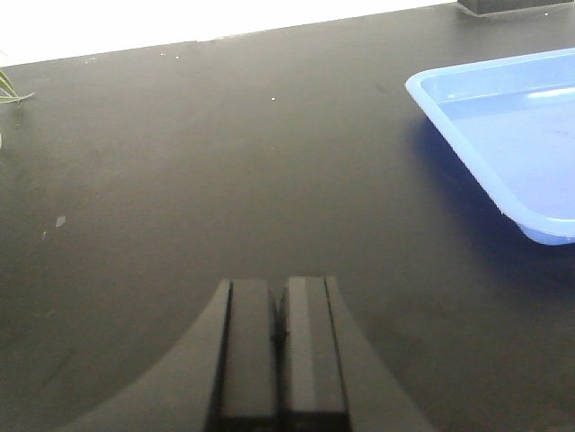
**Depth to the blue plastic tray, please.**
Roughly 398 mm from the viewpoint.

